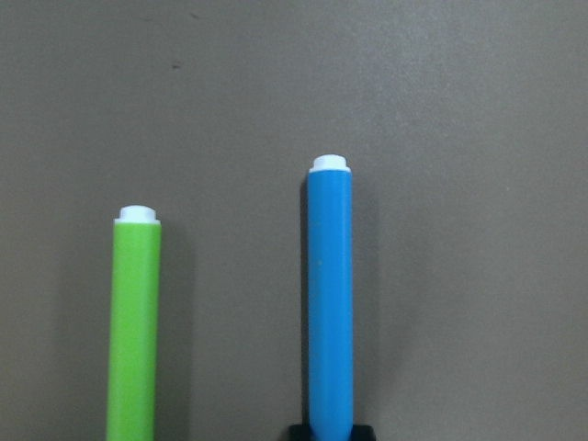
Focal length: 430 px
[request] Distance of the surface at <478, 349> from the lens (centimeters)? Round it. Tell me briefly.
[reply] About 16 cm from the camera.
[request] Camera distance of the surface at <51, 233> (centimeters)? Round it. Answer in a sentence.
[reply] Its depth is about 16 cm.
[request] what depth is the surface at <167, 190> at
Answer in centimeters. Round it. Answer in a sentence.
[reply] I'd estimate 16 cm.
